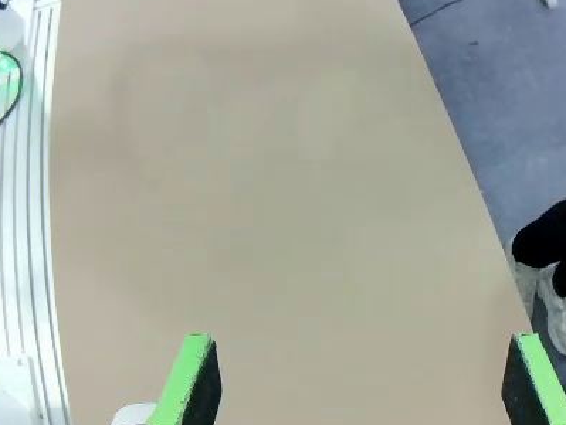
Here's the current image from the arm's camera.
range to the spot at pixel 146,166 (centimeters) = 71
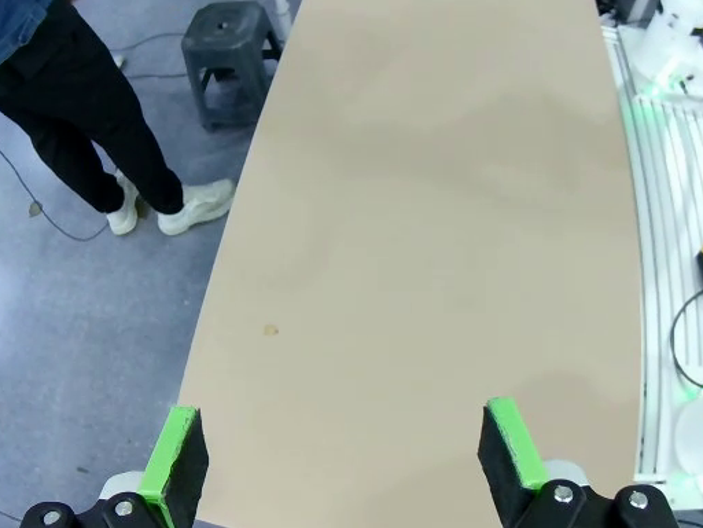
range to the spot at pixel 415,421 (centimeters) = 58
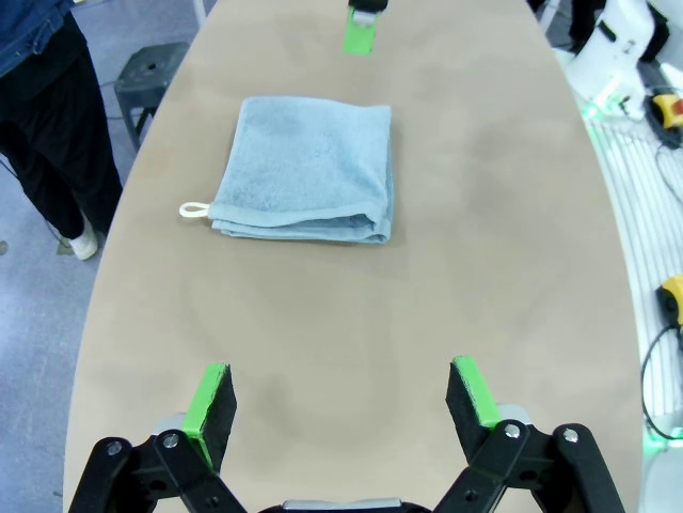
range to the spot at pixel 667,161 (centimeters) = 65
